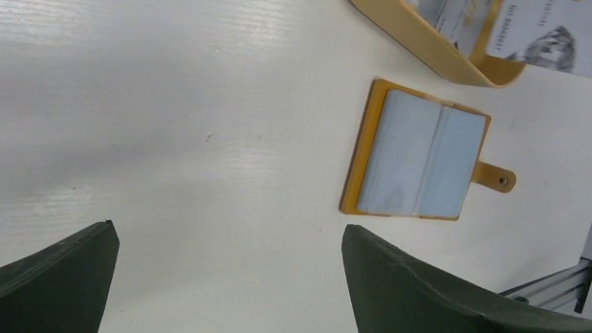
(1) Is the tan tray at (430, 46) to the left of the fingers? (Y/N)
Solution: N
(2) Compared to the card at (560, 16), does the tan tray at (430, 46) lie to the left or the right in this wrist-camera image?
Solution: left
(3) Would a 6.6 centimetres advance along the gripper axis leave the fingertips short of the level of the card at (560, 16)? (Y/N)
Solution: Y
